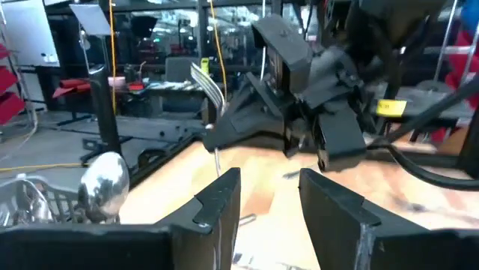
Looking at the image, is the silver utensil @ column 103, row 187 situated on the gripper's left or right?
[A] right [B] left
B
How much further along its pointing direction must the tool tip go to reach the level of the silver utensil @ column 103, row 187?
[A] 0.148 m [B] 0.085 m
B
